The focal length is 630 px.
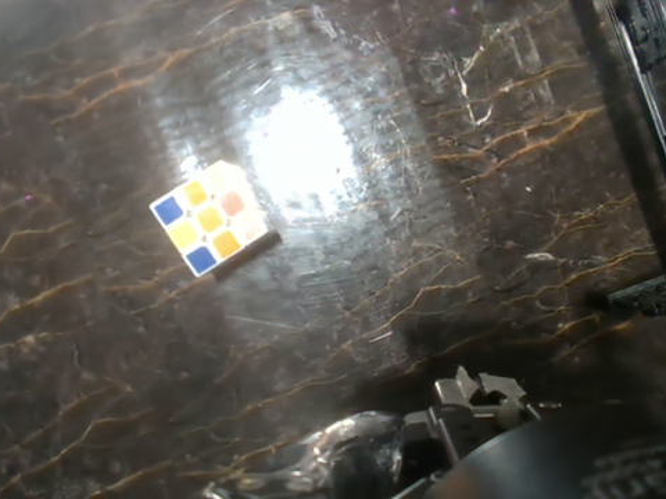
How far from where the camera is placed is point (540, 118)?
453 mm

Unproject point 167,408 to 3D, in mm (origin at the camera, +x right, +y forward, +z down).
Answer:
(-121, 466, 116)

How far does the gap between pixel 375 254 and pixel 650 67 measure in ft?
0.70

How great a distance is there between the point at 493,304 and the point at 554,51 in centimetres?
18.9

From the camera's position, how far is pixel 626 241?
45.6 centimetres

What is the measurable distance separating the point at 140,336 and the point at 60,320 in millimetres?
58

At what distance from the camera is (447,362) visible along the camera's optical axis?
46.1 cm

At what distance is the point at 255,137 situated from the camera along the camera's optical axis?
0.46m

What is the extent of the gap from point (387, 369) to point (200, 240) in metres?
0.17

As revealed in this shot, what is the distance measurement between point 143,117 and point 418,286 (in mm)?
232

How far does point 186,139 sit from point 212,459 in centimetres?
23.4

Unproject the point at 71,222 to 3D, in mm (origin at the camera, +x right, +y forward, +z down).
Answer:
(-187, 463, -19)

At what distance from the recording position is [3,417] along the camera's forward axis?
46.9 cm

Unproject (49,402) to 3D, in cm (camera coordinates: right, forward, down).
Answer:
(-20.5, 46.8, 11.1)

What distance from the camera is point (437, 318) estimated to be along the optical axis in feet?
1.51

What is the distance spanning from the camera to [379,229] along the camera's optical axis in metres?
0.46

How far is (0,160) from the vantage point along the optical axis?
46.2cm

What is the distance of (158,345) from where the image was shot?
0.47 meters
